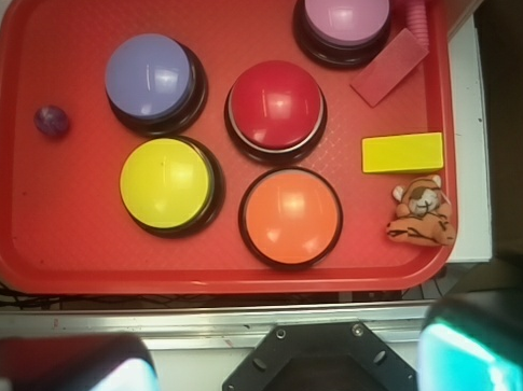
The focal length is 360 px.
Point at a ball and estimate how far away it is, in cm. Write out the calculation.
Location: (53, 121)
Opposite edges: (35, 113), (68, 129)
Size in the image = √((68 − 35)² + (129 − 113)²) = 37 px
Physical size ≈ 2.9 cm
Distance = focal length × physical size ÷ size in the image = 360 × 2.9 ÷ 37 = 28.2 cm
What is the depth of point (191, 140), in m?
0.295
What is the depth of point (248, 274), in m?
0.296
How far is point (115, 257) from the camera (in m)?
0.300
